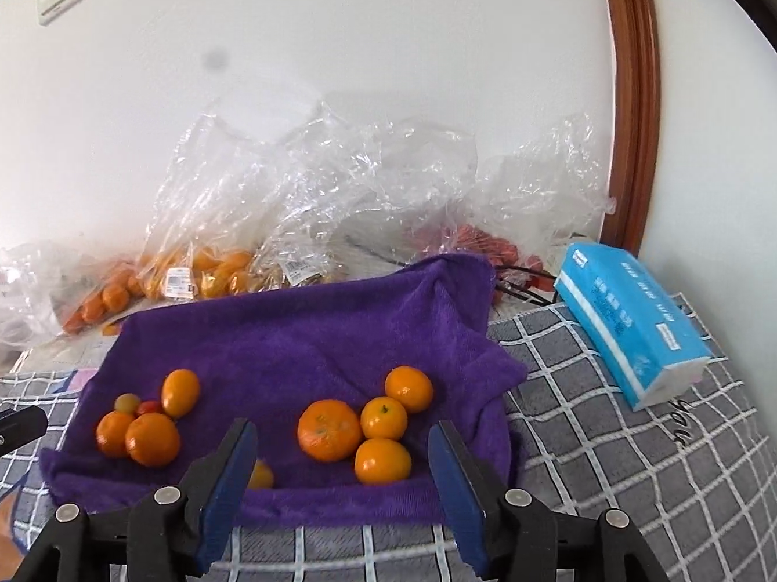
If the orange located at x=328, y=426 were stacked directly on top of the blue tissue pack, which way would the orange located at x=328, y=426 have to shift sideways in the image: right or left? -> right
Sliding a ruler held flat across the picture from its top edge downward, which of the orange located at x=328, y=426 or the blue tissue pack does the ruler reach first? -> the blue tissue pack
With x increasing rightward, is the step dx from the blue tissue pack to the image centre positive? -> no
